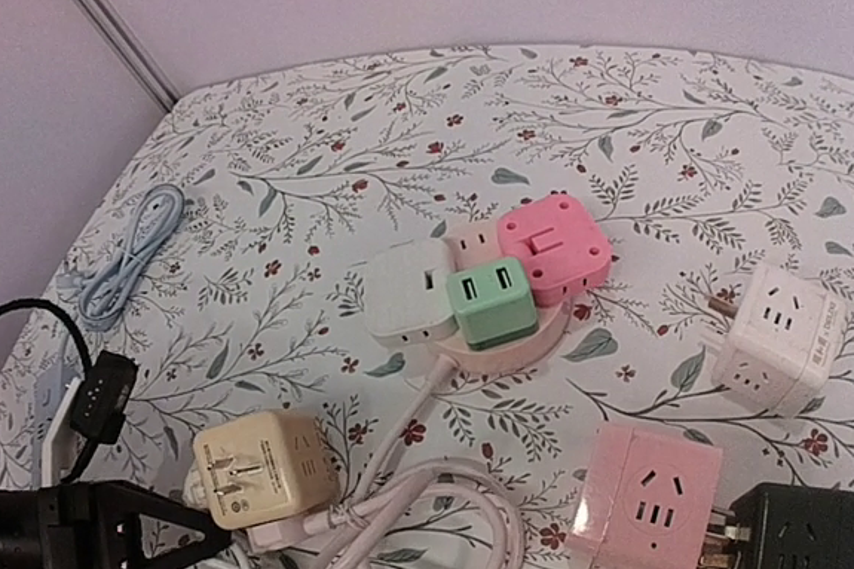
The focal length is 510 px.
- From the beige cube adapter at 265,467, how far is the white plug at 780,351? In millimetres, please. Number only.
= 265
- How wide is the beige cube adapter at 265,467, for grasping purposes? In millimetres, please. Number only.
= 72
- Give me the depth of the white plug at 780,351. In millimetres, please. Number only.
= 189
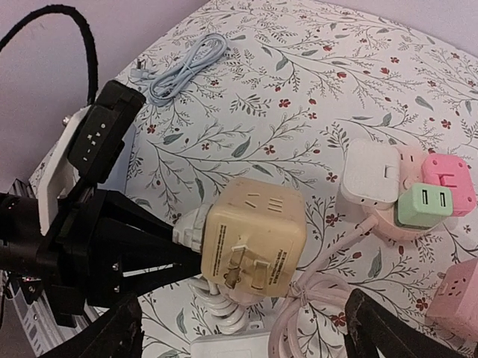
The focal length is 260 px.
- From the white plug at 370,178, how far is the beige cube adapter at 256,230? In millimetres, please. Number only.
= 133
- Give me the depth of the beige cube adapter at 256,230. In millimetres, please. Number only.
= 134
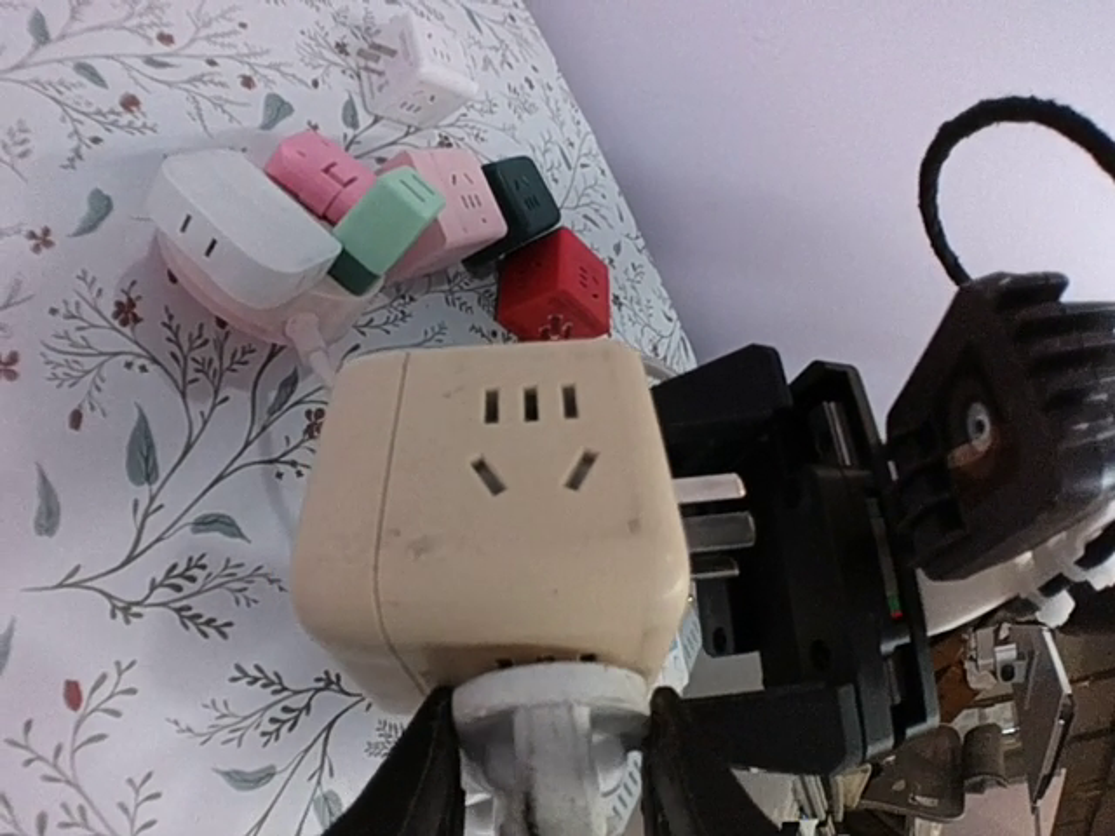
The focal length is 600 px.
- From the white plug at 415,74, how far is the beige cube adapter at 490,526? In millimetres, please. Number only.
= 332
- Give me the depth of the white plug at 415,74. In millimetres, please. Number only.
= 318
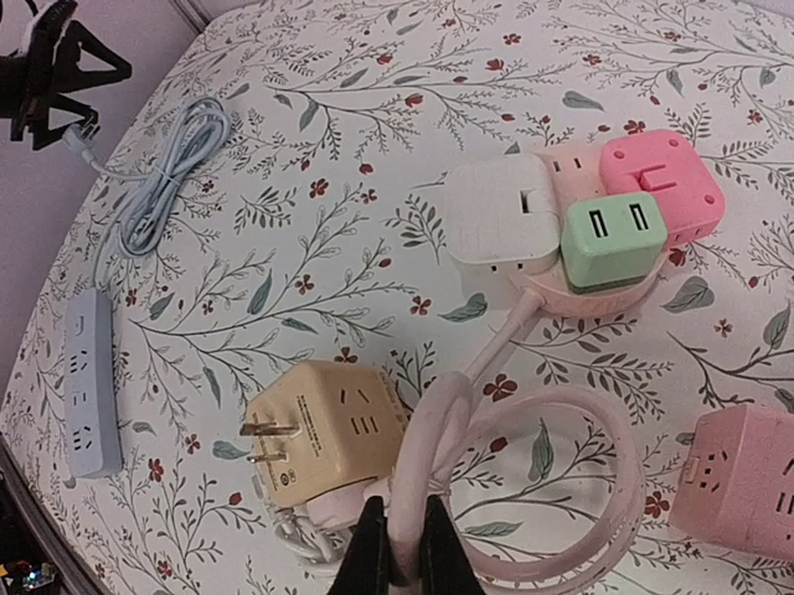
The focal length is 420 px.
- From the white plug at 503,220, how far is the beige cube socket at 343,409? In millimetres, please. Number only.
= 117
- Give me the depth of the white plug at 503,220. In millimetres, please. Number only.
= 201
